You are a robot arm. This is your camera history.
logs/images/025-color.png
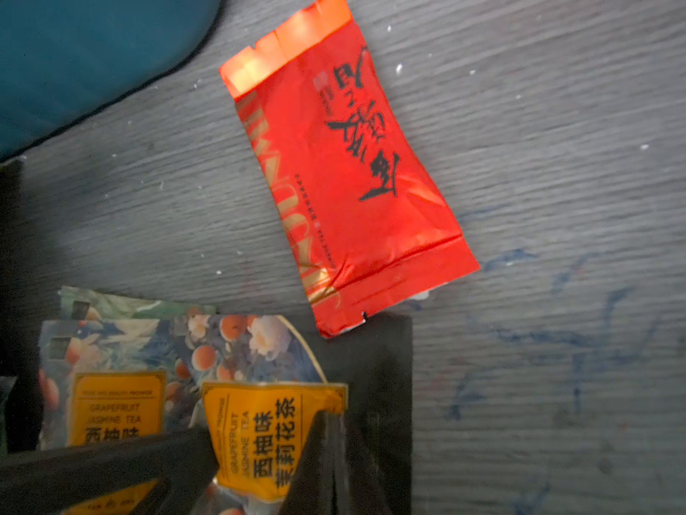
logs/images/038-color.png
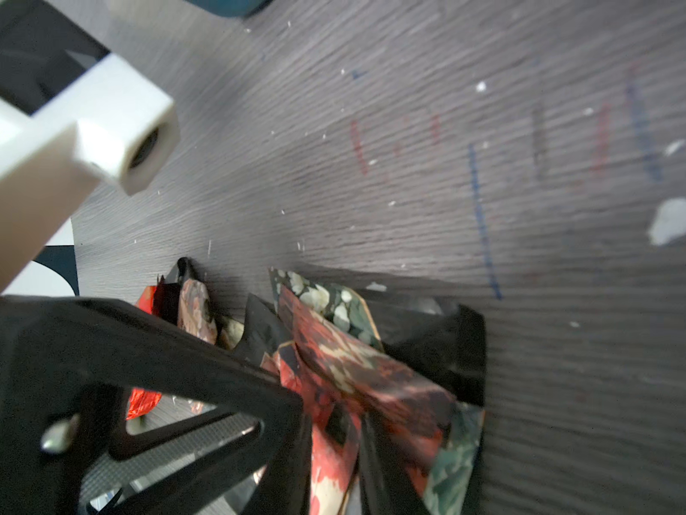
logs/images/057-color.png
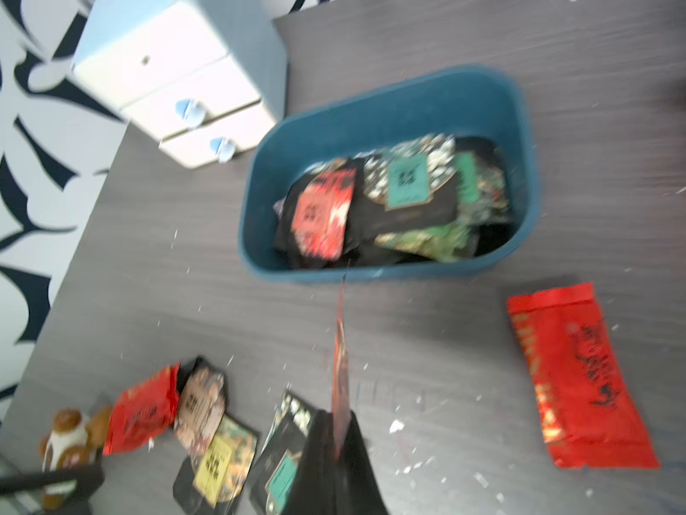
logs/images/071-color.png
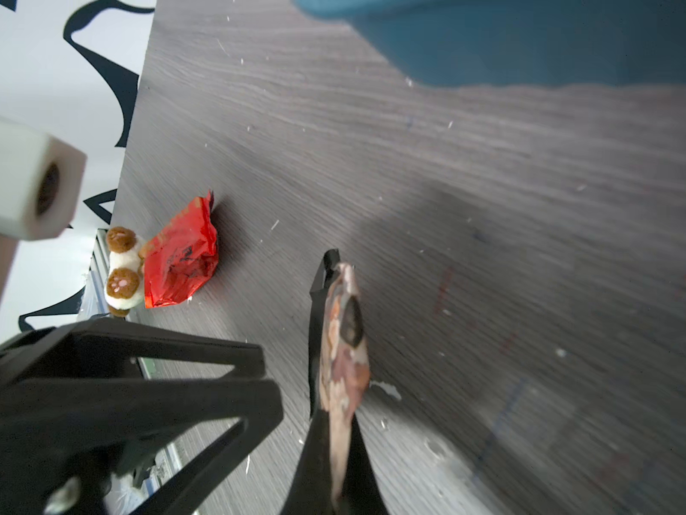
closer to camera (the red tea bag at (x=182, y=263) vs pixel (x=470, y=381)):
Pixel (x=470, y=381).
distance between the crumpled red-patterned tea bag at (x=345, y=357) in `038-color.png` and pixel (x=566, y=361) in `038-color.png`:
5.7 cm.
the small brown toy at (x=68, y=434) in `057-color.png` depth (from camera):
32.3 cm.
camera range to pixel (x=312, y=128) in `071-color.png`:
16.5 cm.
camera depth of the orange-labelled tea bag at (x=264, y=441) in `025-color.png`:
9.0 cm.
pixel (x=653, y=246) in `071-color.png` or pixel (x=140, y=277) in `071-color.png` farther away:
Pixel (x=140, y=277) in `071-color.png`.
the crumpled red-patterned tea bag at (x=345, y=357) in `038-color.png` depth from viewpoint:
9.2 cm.
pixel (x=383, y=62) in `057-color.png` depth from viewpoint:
36.5 cm.
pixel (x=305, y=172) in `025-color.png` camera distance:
9.8 cm.
